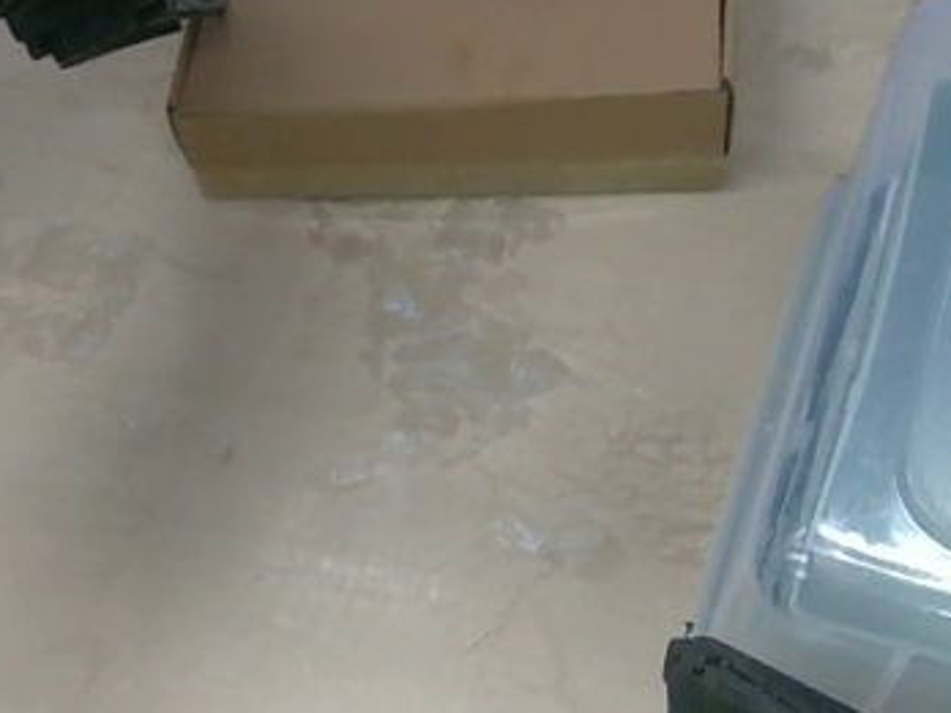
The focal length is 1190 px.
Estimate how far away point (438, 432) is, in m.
0.529
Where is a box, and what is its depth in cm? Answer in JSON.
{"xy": [471, 39], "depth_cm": 54.7}
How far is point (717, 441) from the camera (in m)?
0.497
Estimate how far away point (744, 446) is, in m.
0.493
